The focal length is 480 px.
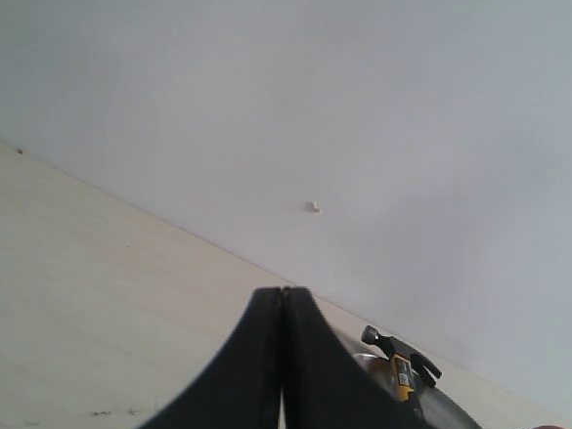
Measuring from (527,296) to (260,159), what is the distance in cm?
45.2

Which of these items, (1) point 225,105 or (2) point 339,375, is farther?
(1) point 225,105

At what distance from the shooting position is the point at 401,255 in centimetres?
71.7

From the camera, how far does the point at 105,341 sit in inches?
17.39

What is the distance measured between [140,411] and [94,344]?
76 mm

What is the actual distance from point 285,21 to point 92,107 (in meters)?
0.275

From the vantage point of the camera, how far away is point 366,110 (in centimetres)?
62.5

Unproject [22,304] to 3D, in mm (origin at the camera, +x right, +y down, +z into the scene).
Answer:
(-231, 79, 427)

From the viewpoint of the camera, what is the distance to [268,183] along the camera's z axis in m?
0.671

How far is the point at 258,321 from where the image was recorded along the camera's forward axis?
0.318ft

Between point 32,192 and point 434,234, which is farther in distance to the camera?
point 434,234

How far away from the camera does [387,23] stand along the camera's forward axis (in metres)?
0.580

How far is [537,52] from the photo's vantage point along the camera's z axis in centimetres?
59.1

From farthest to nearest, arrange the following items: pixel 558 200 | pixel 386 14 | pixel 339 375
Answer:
pixel 558 200 → pixel 386 14 → pixel 339 375

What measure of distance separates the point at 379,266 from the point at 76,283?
423mm

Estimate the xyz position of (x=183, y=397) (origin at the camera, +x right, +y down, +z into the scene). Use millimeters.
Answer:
(-15, 27, 73)

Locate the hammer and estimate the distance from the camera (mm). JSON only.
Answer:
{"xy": [400, 365], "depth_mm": 639}

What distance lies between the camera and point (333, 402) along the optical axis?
0.234ft
